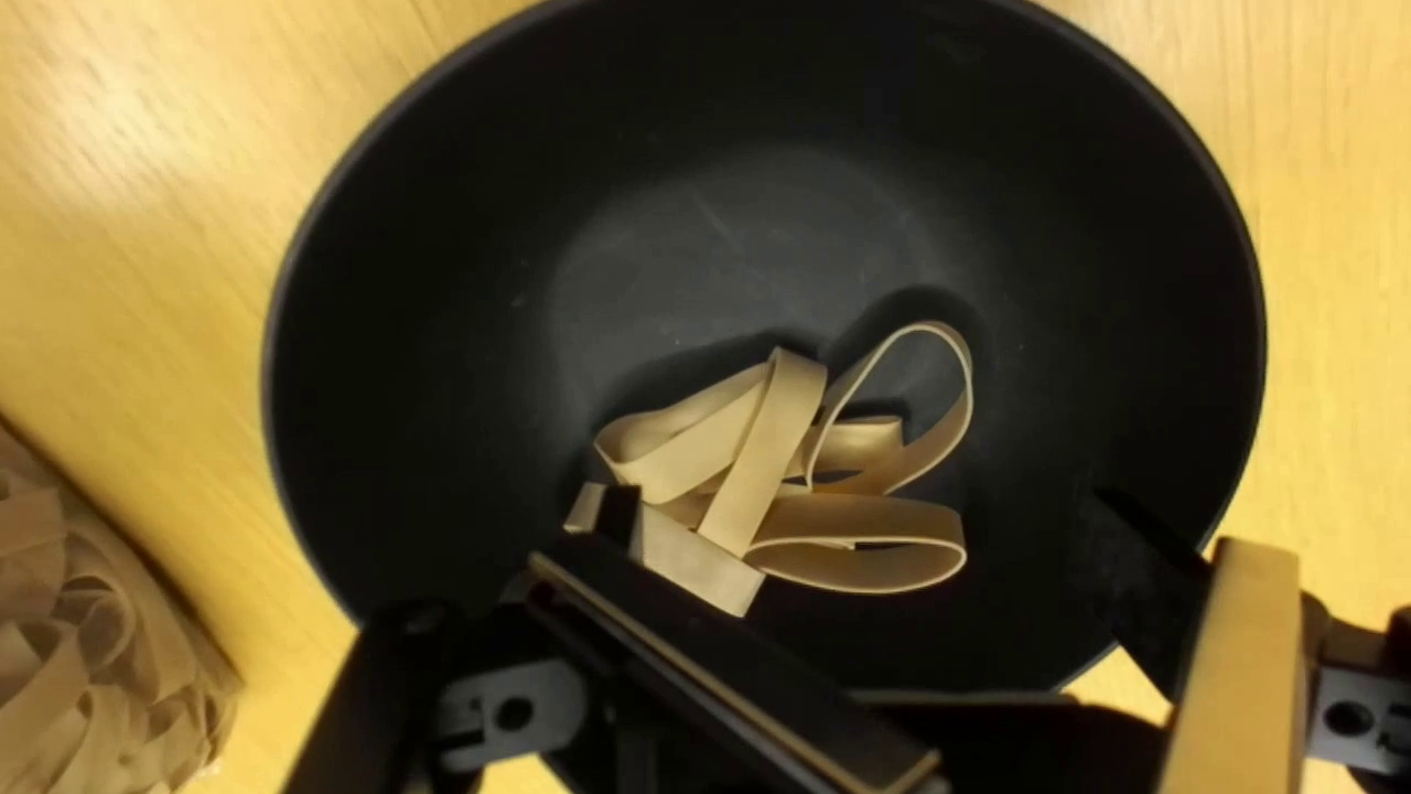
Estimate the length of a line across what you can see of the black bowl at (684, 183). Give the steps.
Real size ≈ 17.0 cm
Edges: (267, 345), (1263, 345)
Apparent size = 1263 − 267 = 996 px
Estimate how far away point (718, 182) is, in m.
0.175
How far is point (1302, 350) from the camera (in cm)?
20.1
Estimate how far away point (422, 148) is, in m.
0.126
